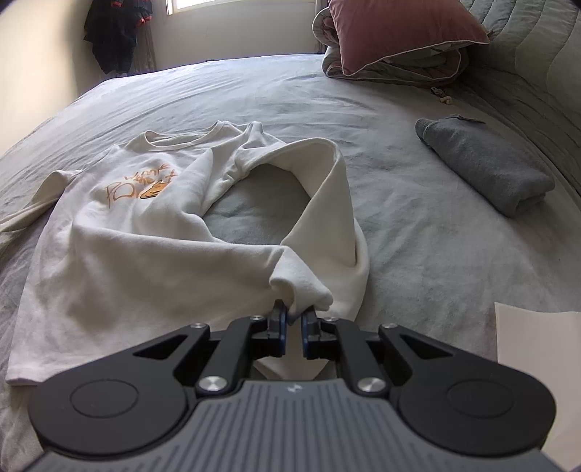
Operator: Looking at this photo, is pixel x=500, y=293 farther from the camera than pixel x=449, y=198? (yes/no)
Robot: No
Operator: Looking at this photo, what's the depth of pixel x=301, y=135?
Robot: 0.401 metres
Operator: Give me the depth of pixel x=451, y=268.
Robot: 0.212 metres
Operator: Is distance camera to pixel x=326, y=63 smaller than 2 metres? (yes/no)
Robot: Yes
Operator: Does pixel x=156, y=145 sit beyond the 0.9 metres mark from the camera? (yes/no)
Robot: No
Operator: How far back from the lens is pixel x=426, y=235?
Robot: 0.244 metres
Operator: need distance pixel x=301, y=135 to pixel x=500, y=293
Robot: 0.348 metres
